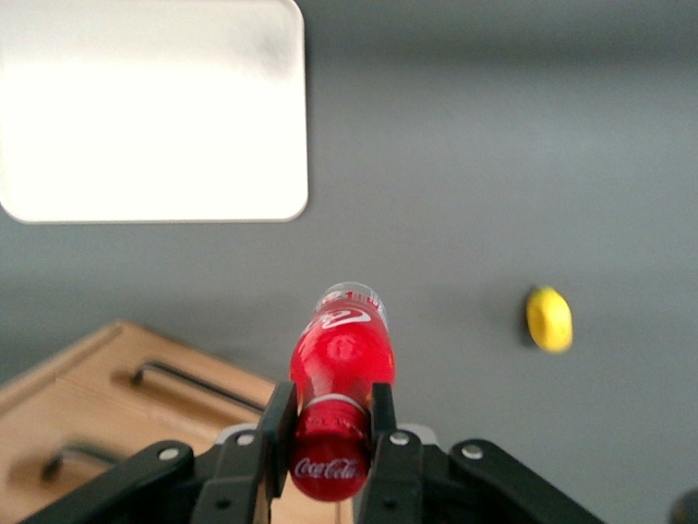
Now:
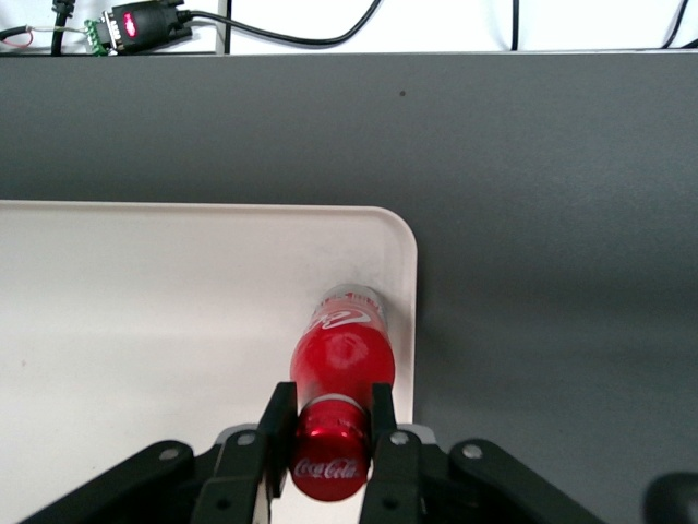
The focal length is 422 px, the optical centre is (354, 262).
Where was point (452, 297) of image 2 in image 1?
[327, 54]
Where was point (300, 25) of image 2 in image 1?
out of view
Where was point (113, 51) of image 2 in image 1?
out of view
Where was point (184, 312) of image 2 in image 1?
[157, 68]
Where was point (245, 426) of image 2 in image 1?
on the gripper
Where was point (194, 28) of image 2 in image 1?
out of view
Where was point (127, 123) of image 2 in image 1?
out of view
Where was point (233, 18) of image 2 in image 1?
out of view
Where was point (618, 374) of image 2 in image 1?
[424, 101]
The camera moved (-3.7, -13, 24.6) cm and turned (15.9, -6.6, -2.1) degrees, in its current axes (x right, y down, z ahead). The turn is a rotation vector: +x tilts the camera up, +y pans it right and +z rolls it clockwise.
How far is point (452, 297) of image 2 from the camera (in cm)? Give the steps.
In image 1: (327, 54)
Lens distortion: small
With the camera's turn undone = (327, 54) rotated by (-15.9, 6.6, 2.1) degrees = (381, 185)
Parallax in y = 185 - 297 = -112 px
Pixels from centre = 185 - 262 = -77 px
Depth = (focal length × move down - pixels from centre × move ahead) / parallax = (422 × (-13) - (-77) × 24.6) / (-112) = (-5486 - (-1894.2)) / (-112) = -3591.8 / (-112) = 32.1 cm
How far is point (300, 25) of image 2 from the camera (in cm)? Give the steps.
In image 1: out of view, so can't triangulate
Depth by eye ≈ 34.7 cm
